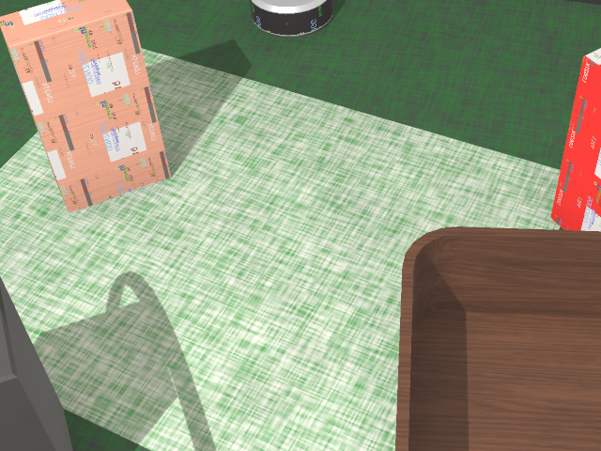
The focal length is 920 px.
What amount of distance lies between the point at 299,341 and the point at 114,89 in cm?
23.9

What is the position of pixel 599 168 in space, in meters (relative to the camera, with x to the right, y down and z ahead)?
(0.212, -0.040, 0.654)

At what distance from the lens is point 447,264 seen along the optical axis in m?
0.636

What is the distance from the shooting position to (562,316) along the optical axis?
66.7cm

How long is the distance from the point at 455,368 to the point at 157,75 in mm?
427

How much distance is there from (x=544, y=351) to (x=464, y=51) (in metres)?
0.352

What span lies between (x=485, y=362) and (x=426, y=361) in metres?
0.041

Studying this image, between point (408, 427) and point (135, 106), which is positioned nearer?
point (408, 427)

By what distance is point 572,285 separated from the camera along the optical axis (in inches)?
25.20

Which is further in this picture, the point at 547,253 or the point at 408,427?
the point at 547,253

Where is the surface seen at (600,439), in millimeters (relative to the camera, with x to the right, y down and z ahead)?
(195, 139, 600)

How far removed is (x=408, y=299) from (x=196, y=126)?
333 millimetres

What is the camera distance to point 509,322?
26.23 inches

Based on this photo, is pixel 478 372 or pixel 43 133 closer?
pixel 478 372

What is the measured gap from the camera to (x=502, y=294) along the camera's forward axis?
65.6 centimetres

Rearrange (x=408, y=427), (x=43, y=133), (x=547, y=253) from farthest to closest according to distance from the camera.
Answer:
(x=43, y=133) → (x=547, y=253) → (x=408, y=427)

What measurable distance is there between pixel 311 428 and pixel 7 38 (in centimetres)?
34.6

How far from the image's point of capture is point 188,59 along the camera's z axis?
2.975 feet

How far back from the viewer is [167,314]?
695mm

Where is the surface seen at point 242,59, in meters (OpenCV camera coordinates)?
(-0.056, -0.162, 0.901)

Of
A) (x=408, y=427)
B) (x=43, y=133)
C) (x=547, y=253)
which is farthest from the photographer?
(x=43, y=133)

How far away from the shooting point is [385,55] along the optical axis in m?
0.891

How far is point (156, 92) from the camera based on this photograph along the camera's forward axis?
34.39 inches
